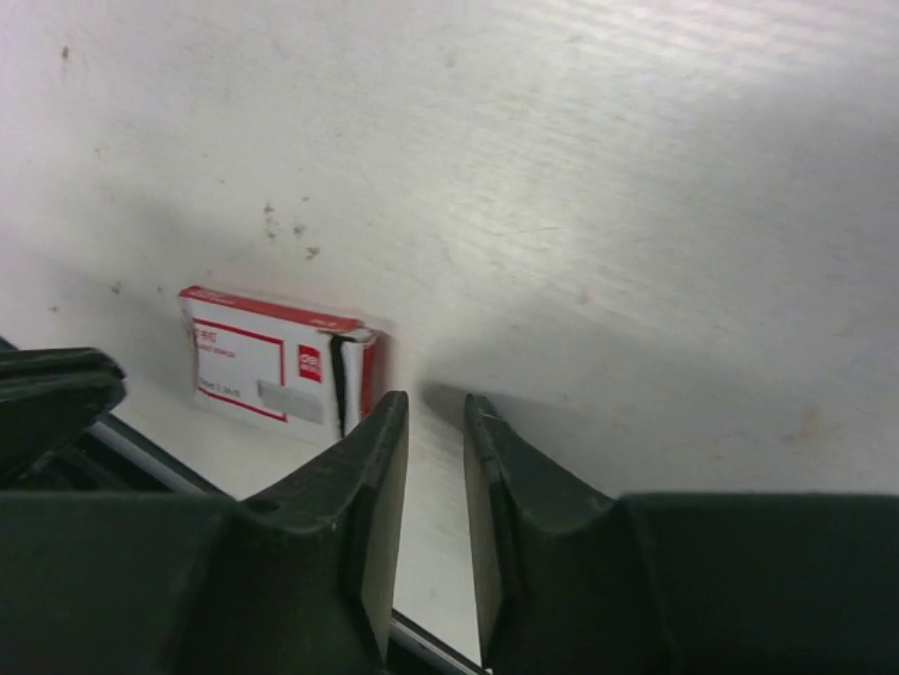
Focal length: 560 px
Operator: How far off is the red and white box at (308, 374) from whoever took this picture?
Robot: approx. 6.3 inches
